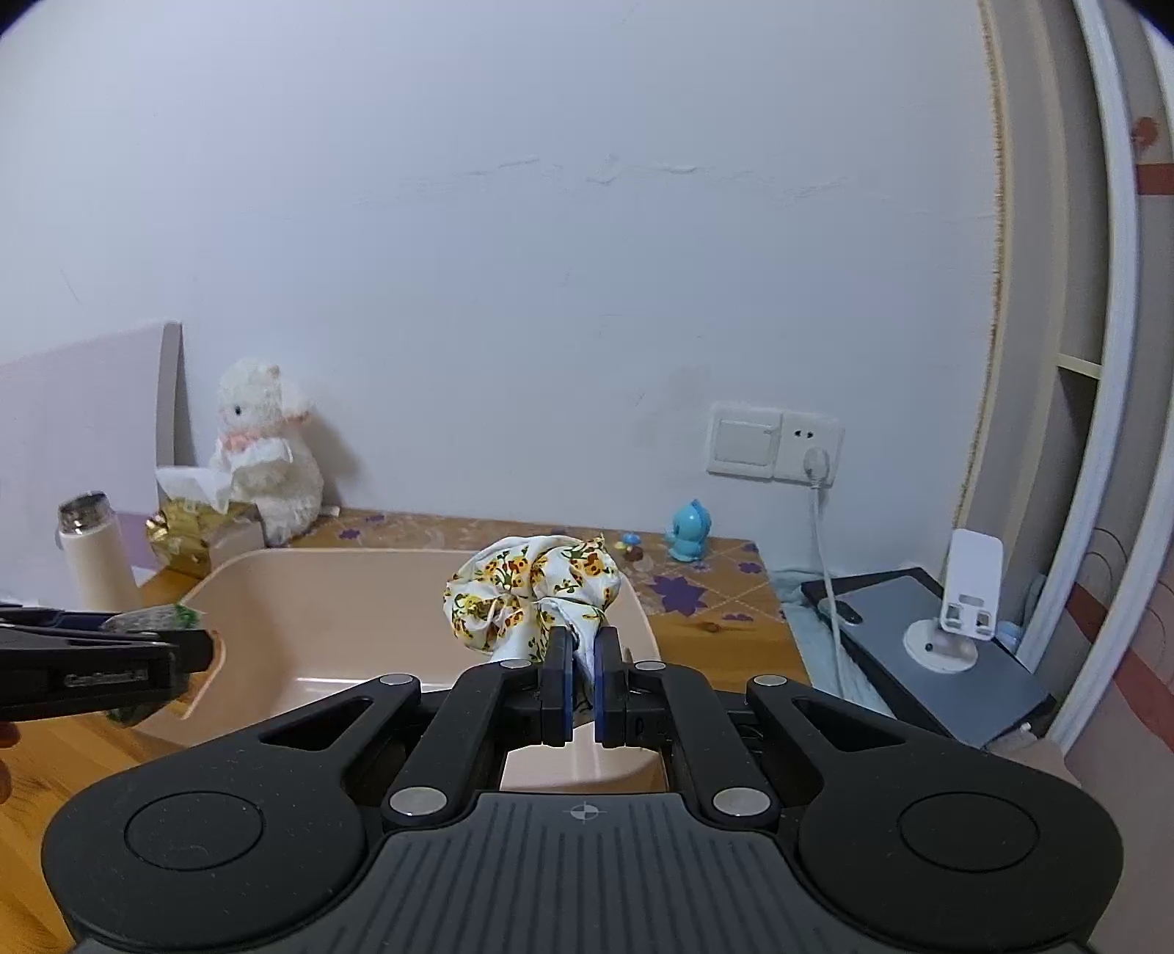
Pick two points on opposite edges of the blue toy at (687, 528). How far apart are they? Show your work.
True size ≈ 7.5 cm
Opposite edges: (680, 560), (695, 499)
Size in the image = √((695 - 680)² + (560 - 499)²) = 63 px
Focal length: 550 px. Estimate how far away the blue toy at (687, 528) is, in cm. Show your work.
Distance from the camera = focal length · true size / size in the image = 550 · 7.5 / 63 = 65.5 cm
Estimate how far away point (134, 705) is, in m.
0.122
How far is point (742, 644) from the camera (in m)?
0.493
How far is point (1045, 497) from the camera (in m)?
0.590
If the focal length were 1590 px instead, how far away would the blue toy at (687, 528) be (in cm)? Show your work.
Distance from the camera = focal length · true size / size in the image = 1590 · 7.5 / 63 = 189.3 cm
